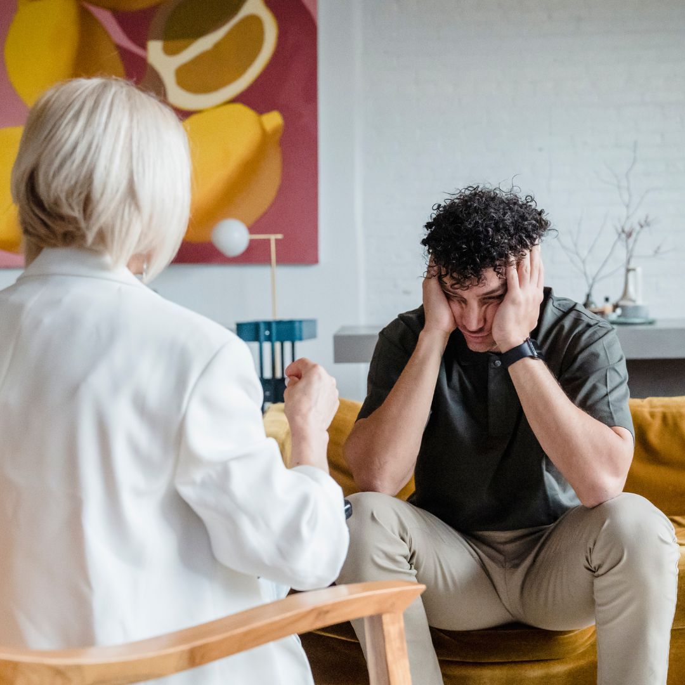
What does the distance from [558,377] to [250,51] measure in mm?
3314

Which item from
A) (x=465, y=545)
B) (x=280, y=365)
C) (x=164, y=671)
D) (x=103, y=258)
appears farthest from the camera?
(x=280, y=365)

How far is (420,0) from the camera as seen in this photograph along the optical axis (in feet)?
14.6

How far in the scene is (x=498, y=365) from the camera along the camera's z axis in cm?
167

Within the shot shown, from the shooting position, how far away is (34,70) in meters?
4.30

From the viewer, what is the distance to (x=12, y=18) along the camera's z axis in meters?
4.27

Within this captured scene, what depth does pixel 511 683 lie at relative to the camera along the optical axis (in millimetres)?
1599

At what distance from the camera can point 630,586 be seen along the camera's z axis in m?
1.33

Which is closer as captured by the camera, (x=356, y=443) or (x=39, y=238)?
(x=39, y=238)

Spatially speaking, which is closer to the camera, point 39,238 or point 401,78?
point 39,238

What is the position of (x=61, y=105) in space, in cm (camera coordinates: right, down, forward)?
(-32, -27, 88)

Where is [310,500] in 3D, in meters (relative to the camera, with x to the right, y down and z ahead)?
(-0.04, 0.18, 0.89)

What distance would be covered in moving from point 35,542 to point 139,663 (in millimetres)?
211

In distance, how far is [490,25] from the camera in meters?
4.42

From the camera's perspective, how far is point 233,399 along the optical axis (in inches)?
33.7

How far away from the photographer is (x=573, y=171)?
4414 mm

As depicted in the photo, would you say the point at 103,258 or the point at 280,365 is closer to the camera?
the point at 103,258

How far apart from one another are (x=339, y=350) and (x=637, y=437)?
1.78m

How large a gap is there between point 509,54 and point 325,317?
6.07 feet

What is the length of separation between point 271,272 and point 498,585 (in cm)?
303

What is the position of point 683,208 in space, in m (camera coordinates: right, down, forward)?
(1.95, -0.77, 4.40)

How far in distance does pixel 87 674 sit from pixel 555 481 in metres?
1.18

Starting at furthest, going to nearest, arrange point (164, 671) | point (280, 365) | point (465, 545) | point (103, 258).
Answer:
point (280, 365) > point (465, 545) > point (103, 258) > point (164, 671)
